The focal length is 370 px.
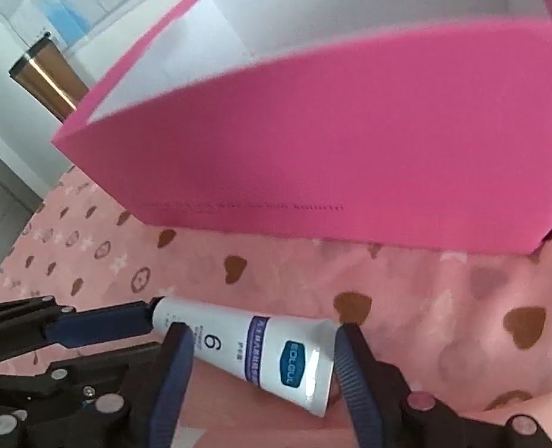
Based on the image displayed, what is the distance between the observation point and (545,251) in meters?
0.127

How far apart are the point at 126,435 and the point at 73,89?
537 millimetres

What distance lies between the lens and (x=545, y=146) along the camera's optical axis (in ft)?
0.286

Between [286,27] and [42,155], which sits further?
[42,155]

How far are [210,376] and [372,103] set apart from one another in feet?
0.472

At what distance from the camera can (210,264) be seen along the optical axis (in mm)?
222

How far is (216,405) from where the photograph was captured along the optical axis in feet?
0.517

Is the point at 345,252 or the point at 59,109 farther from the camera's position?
the point at 59,109

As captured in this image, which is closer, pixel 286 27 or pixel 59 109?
pixel 286 27

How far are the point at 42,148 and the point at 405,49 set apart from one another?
1311mm

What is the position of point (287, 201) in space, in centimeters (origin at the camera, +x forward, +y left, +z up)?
(17.5, -0.5, 1.1)

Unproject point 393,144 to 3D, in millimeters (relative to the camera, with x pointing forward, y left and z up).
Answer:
(117, -39, 27)

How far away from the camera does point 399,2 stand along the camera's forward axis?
27.1 cm

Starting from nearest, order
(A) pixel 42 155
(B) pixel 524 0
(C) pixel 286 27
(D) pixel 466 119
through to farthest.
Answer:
(D) pixel 466 119 < (B) pixel 524 0 < (C) pixel 286 27 < (A) pixel 42 155

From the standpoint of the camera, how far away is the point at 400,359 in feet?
0.438

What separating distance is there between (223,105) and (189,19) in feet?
0.836

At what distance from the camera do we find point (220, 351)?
0.141 m

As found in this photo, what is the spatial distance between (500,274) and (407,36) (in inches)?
4.15

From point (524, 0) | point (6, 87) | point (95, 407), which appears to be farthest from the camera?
point (6, 87)

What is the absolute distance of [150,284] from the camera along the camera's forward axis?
9.37 inches

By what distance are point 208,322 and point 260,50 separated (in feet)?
1.095

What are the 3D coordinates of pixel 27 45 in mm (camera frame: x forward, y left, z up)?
(580, 520, 389)

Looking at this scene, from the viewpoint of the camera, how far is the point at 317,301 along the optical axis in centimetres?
17.1
